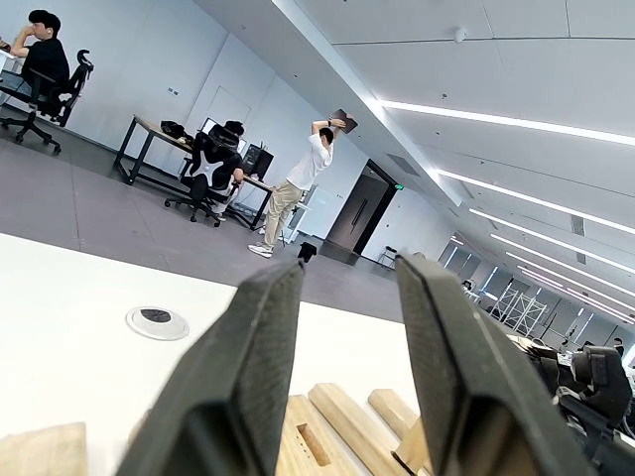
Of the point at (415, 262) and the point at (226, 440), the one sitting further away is the point at (415, 262).
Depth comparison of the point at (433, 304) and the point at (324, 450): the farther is the point at (324, 450).
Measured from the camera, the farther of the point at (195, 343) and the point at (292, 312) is the point at (292, 312).
